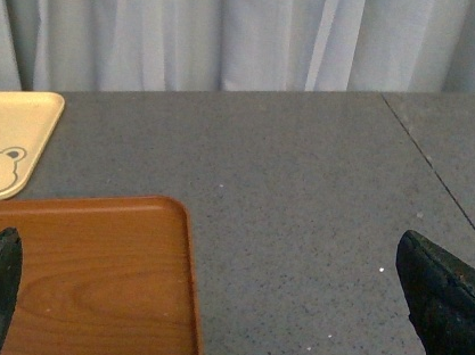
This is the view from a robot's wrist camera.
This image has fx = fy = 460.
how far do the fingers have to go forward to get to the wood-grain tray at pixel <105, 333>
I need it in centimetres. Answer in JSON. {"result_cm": 15}
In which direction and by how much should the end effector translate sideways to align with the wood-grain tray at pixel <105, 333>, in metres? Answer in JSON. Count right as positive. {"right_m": -0.06}
